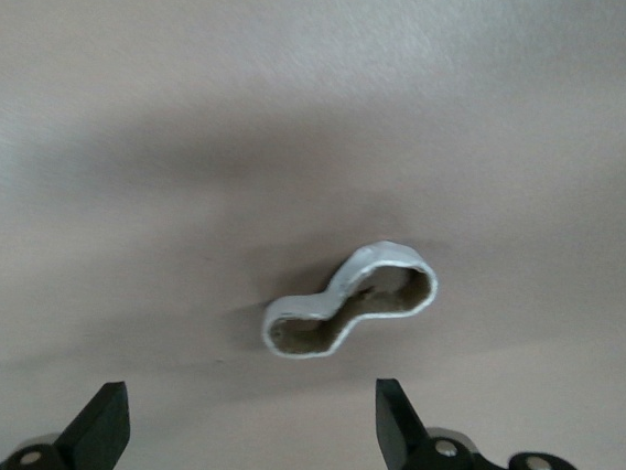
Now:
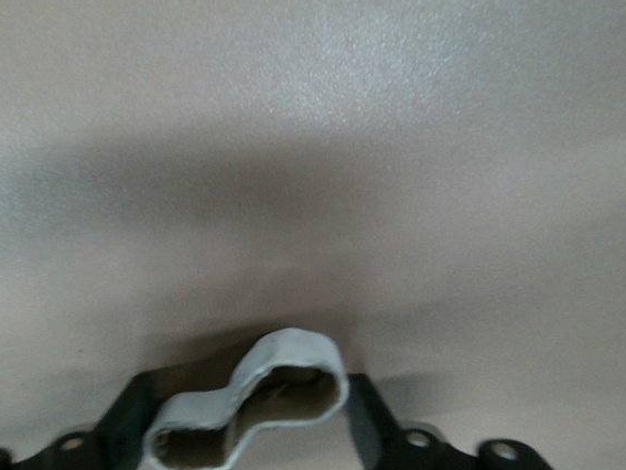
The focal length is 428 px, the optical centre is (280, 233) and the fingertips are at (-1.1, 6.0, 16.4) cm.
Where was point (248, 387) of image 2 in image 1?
[353, 284]
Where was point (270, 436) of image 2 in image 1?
[367, 327]
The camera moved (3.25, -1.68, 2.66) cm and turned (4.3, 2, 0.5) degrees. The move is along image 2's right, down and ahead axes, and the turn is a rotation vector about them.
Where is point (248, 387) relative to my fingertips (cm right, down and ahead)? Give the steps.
In image 1: (353, 284)
Lens distortion: small
Without the rotation = (353, 284) rotated by (-4.3, -2, -0.5) degrees = (339, 316)
Disparity in x = 339 - 248 = 91 px
Pixels from centre = 339 - 280 = 59 px
Depth = (focal length * move right - pixels from centre * move ahead) / disparity = (428 * 3.25 - 59 * 2.66) / 91 = (1391 - 156.94) / 91 = 1234.06 / 91 = 13.6 cm
Right of the camera = (x - centre x) * depth / focal length = (248 - 280) * 13.6 / 428 = -1.0 cm
Down from the camera = (y - centre y) * depth / focal length = (387 - 233) * 13.6 / 428 = 4.9 cm
Offset = (right, down, depth) - fingertips = (-1.0, 4.9, 13.6) - (-1.1, 6.0, 16.4) = (0.1, -1.1, -2.8) cm
Would the fingertips close on that exact spot? maybe
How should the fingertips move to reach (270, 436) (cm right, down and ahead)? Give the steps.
In image 1: (367, 327)
Lens distortion: small
Without the rotation = (367, 327) rotated by (-4.3, -2, -0.5) degrees = (354, 360)
Disparity in x = 354 - 270 = 84 px
Pixels from centre = 354 - 280 = 74 px
Depth = (focal length * move right - pixels from centre * move ahead) / disparity = (428 * 3.25 - 74 * 2.66) / 84 = (1391 - 196.84) / 84 = 1194.16 / 84 = 14.2 cm
Right of the camera = (x - centre x) * depth / focal length = (270 - 280) * 14.2 / 428 = -0.3 cm
Down from the camera = (y - centre y) * depth / focal length = (436 - 233) * 14.2 / 428 = 6.7 cm
Offset = (right, down, depth) - fingertips = (-0.3, 6.7, 14.2) - (-1.1, 6.0, 16.4) = (0.8, 0.7, -2.2) cm
Would the fingertips close on that exact spot? yes
